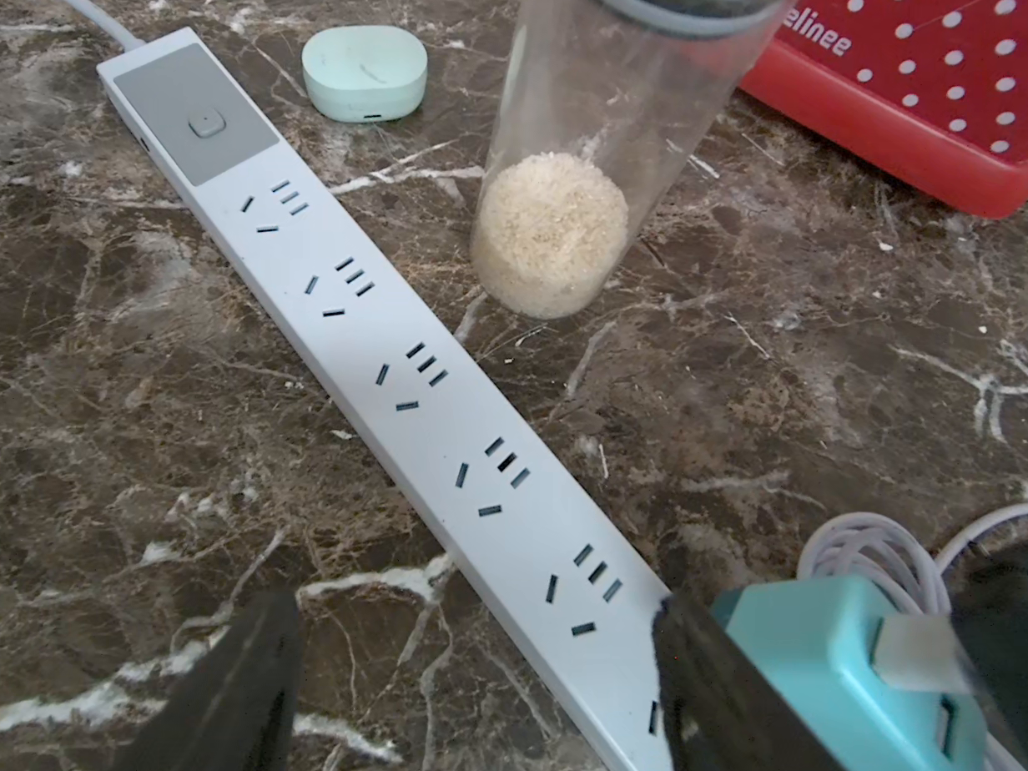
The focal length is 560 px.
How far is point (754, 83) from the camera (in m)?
0.30
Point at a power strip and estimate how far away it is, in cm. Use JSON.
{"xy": [373, 370], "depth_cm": 19.5}
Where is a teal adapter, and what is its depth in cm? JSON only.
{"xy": [833, 664], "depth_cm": 11.5}
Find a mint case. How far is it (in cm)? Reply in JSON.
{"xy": [362, 73], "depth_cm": 26.1}
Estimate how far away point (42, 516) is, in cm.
18.9
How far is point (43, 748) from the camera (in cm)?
16.4
